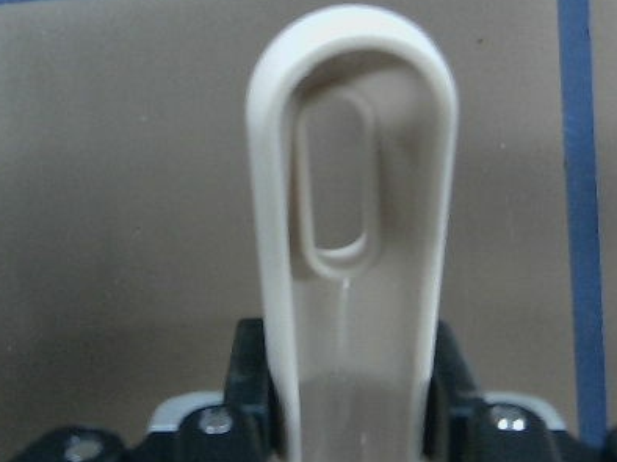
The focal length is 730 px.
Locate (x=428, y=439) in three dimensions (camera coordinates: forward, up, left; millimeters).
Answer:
(148, -41, -23)

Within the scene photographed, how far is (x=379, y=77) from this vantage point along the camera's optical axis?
0.15 m

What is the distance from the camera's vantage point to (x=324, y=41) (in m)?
0.13

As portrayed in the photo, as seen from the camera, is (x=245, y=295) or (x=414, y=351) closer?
(x=414, y=351)

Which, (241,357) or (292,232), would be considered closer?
(241,357)

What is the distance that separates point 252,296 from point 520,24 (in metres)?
0.12

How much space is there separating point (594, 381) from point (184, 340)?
13.1 cm

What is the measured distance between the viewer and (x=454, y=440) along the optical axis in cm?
12.3

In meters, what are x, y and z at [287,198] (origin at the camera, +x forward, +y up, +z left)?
(0.147, 0.007, 0.004)

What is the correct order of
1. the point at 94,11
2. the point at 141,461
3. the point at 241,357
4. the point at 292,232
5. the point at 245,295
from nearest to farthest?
1. the point at 141,461
2. the point at 241,357
3. the point at 292,232
4. the point at 94,11
5. the point at 245,295

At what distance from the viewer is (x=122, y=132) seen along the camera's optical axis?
0.696 ft

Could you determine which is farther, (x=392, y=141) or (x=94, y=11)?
(x=94, y=11)

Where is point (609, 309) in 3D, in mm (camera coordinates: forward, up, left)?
(236, -25, -95)

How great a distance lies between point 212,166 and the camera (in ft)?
0.71

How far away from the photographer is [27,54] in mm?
205

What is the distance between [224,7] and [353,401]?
0.12 metres

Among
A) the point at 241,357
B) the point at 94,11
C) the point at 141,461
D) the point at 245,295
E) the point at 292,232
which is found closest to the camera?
the point at 141,461

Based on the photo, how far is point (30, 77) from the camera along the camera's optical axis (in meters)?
0.21

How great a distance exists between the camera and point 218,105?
0.21m

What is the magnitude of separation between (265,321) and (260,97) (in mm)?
45

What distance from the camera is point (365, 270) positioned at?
0.16 metres

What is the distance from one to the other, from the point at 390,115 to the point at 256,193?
0.122ft

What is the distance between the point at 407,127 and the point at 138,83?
93mm
